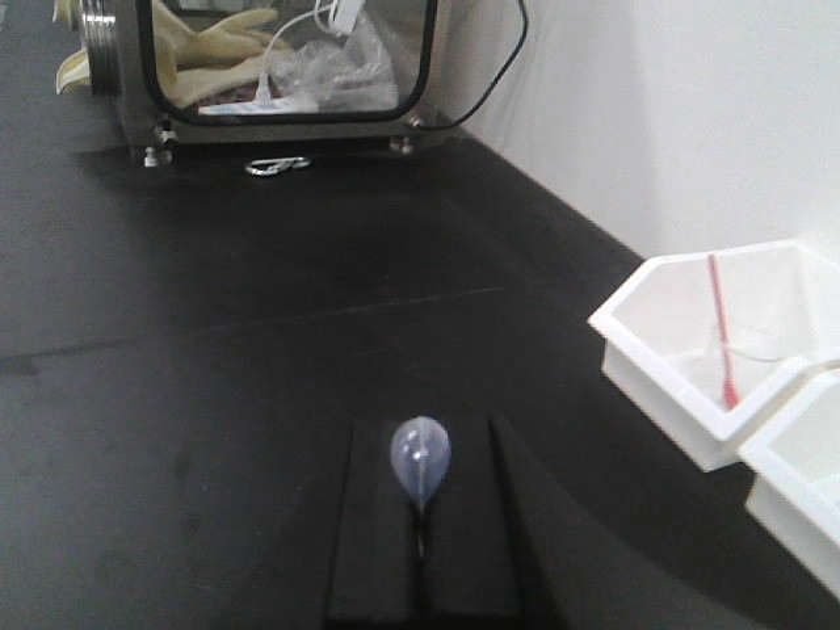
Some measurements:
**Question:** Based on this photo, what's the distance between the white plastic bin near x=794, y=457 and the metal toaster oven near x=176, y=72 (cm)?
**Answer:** 90.3

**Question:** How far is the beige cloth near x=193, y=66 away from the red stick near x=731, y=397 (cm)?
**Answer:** 88.5

